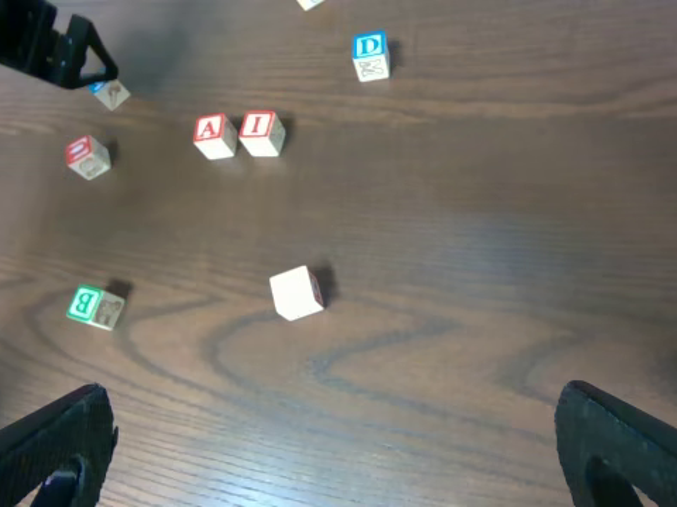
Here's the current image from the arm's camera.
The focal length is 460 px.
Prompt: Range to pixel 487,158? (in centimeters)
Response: 37.9 centimeters.

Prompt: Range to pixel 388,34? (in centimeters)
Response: 45.8 centimeters.

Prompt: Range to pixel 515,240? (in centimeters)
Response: 34.7 centimeters.

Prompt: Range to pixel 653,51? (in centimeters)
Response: 37.6 centimeters.

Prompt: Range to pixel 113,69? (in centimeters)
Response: 46.2 centimeters.

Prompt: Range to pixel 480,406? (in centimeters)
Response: 31.1 centimeters.

